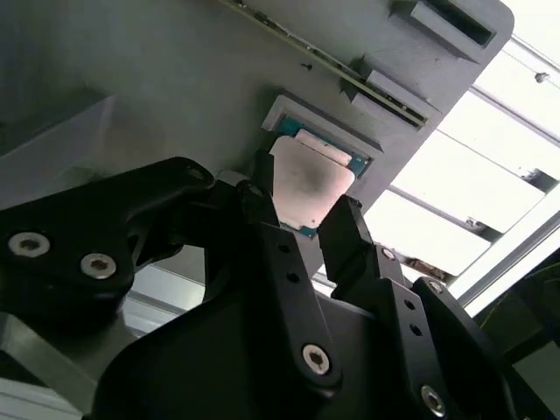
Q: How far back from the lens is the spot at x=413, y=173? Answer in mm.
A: Approximately 187 mm
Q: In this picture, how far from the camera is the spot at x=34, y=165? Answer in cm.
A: Approximately 12.5 cm
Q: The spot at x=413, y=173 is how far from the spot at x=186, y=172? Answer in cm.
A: Approximately 12.7 cm
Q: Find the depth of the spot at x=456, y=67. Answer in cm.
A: Approximately 15.1 cm
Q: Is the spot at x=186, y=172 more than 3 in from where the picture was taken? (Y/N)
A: Y
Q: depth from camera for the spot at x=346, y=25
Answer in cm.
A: Approximately 14.5 cm
